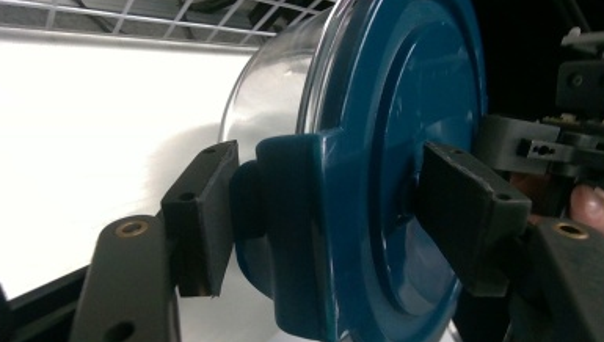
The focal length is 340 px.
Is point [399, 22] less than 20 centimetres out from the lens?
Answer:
yes
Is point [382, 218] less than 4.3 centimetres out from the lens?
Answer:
no
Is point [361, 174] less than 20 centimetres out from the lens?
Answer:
yes
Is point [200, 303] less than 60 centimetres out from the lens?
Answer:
yes
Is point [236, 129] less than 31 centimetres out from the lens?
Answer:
yes
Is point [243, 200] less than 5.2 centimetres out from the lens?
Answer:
no
